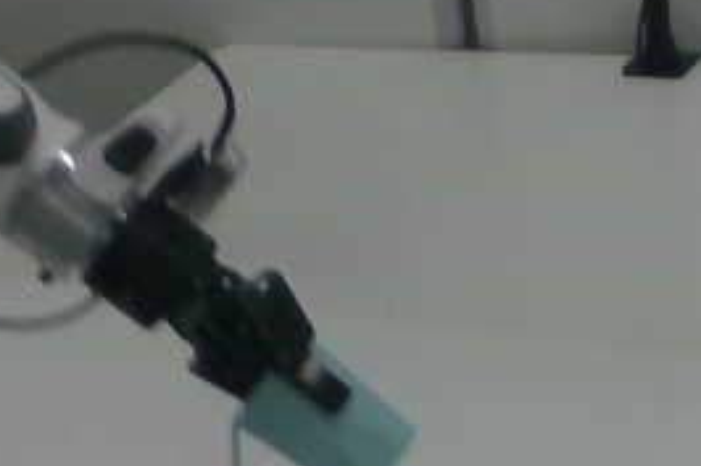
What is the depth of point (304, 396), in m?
1.043
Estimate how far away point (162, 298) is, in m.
0.994
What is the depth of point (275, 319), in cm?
99.3
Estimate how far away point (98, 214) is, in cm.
97.5
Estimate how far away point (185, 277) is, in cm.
99.8
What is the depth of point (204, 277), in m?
0.994
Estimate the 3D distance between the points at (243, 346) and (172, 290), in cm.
5.8
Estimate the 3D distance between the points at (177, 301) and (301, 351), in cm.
8.5
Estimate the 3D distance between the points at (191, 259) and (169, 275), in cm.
1.7
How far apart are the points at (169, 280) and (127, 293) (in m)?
0.029
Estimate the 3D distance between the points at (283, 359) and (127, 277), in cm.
11.0
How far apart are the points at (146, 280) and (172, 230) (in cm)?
3.6
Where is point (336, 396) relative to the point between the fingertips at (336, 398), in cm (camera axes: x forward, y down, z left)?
-1.0, -0.2, -0.1
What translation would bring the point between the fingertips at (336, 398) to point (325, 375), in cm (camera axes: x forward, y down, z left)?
-1.6, -1.5, 0.6
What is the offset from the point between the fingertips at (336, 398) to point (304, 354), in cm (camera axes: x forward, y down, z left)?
-1.9, -2.9, 1.9
